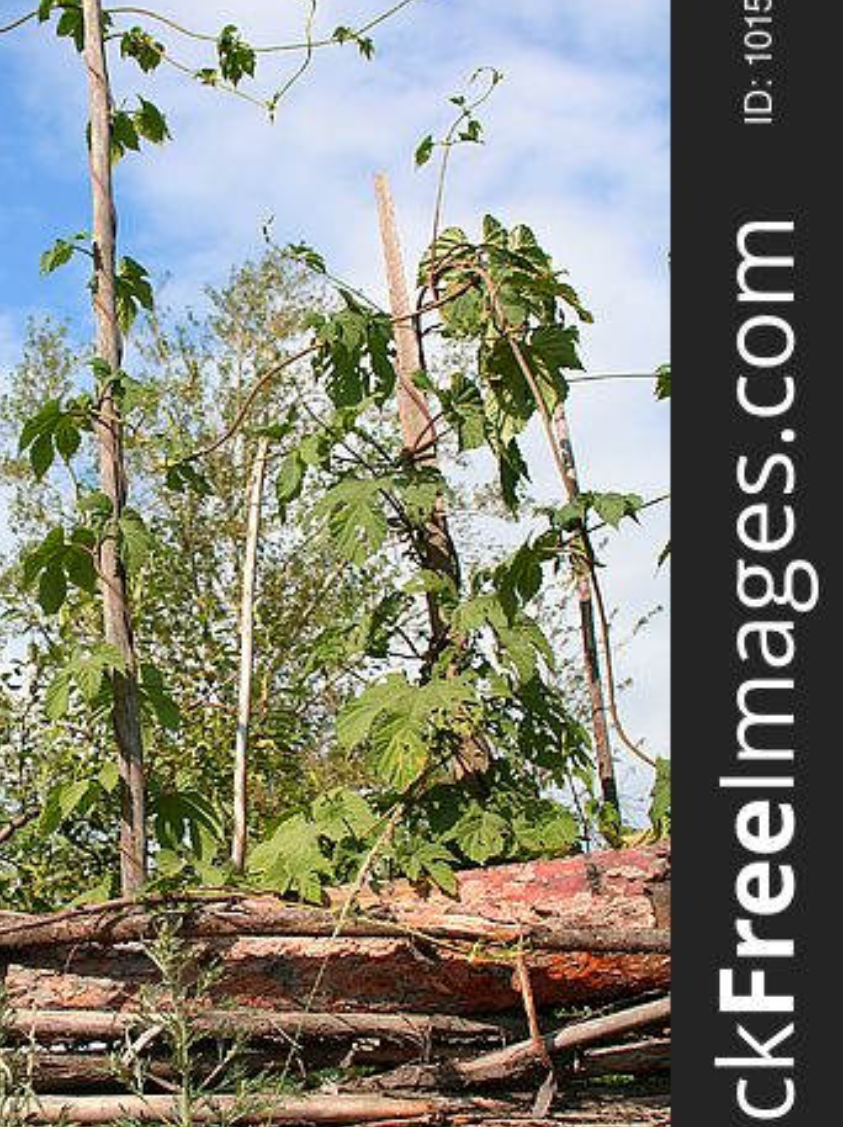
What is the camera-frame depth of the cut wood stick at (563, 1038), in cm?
281.8
